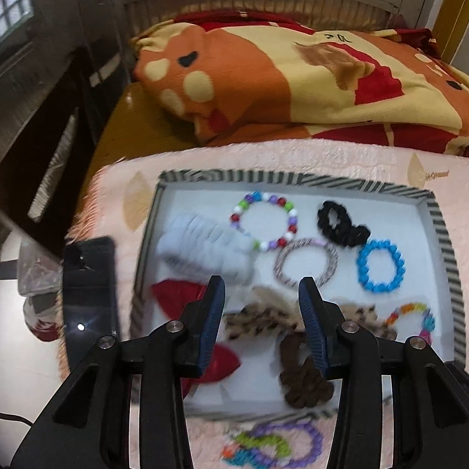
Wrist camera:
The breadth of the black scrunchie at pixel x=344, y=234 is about 3 cm.
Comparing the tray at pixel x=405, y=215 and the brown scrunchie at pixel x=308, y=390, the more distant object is the tray.
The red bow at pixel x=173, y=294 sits 19 cm from the camera.
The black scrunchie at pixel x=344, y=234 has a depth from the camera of 22 cm.
